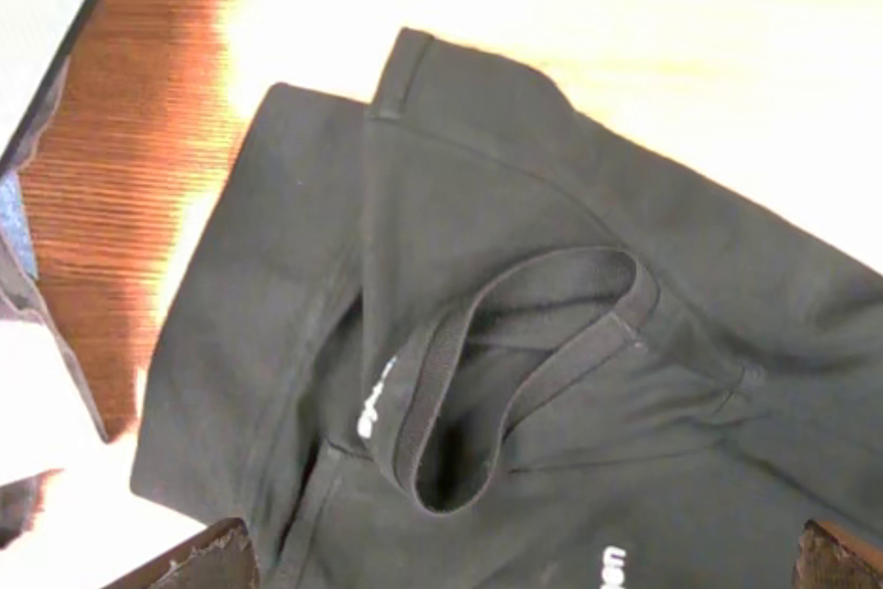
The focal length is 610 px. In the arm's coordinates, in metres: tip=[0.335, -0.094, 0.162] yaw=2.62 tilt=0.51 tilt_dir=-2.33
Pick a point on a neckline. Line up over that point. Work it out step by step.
Neckline: pixel (513, 362)
Where the gripper would land: (477, 429)
Error right in the picture ≈ 0.015 m
Error up in the picture ≈ 0.028 m
Picture right, in the arm's axes = (cos(yaw), sin(yaw)) = (cos(2.62), sin(2.62)) = (-0.867, 0.498)
Picture up, in the arm's axes = (-sin(yaw), cos(yaw)) = (-0.498, -0.867)
Move = error right * picture right + error up * picture up = 0.015 * (-0.867, 0.498) + 0.028 * (-0.498, -0.867) = (-0.027, -0.017) m
New position = tip + move = (0.335, -0.094) + (-0.027, -0.017) = (0.308, -0.111) m
Distance to move = sqrt((-0.027)^2 + (-0.017)^2) = 0.032 m
Lined up already (within 0.02 m)? 0.032 >= 0.02, so no
